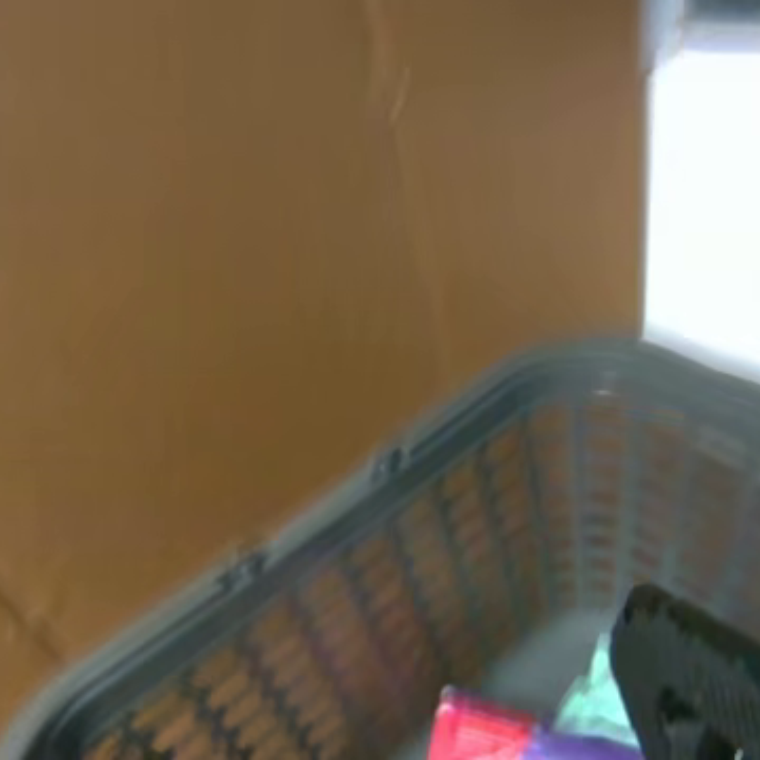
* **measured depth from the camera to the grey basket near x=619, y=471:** 43.3 centimetres
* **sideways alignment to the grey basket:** right 21.3 centimetres
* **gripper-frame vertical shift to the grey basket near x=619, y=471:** down 17.0 centimetres
